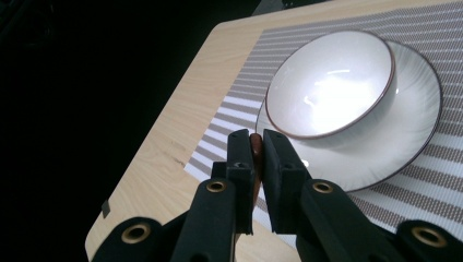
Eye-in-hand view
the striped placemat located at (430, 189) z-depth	0.190 metres
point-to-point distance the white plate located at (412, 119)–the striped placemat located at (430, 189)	0.062 metres
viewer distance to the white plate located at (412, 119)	0.212 metres
